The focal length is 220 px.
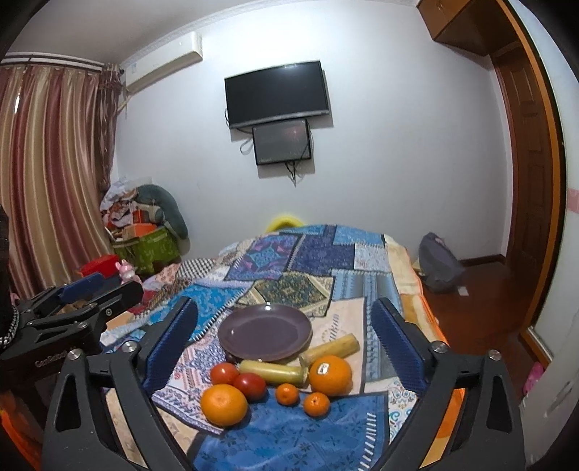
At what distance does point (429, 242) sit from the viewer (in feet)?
4.813

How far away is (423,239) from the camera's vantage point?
1.520 m

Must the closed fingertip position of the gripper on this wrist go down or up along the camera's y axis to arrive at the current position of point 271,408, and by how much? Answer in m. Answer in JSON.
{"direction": "down", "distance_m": 0.208}

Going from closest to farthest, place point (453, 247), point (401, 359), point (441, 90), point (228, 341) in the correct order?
point (401, 359), point (228, 341), point (441, 90), point (453, 247)

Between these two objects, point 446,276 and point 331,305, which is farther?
point 446,276

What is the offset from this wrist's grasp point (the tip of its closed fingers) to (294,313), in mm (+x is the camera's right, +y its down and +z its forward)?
(24, 130, 361)

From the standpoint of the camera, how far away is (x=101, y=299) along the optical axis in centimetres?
11.0

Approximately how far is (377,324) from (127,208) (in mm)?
2079

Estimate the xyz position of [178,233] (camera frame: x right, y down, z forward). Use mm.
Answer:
(-879, -60, 1749)

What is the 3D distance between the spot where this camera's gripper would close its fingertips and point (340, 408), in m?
0.256

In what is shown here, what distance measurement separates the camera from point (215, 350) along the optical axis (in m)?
0.388

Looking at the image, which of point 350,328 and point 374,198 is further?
point 374,198

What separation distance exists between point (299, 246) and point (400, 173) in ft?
3.719

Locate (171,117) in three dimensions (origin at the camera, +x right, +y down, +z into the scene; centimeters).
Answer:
(-97.7, -107.7, 157.3)

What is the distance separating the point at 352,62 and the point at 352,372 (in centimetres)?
184.1

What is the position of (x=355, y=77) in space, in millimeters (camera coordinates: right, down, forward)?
(537, -1197, 1259)

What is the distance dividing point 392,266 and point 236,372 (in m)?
0.581

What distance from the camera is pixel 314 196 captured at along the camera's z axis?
1.602 meters

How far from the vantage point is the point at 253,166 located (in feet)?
5.271

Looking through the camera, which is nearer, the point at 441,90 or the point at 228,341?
the point at 228,341

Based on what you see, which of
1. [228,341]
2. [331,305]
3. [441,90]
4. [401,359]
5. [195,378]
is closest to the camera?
[401,359]

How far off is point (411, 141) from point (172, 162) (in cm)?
193.9

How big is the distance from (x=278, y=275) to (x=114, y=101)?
2448mm

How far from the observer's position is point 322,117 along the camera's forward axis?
1409 mm

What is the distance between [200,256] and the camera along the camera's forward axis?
190.8 centimetres

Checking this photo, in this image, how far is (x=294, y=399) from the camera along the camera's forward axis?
0.266 m

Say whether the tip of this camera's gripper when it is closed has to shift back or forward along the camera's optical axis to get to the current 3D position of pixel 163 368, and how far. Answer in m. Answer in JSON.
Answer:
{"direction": "back", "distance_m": 0.057}
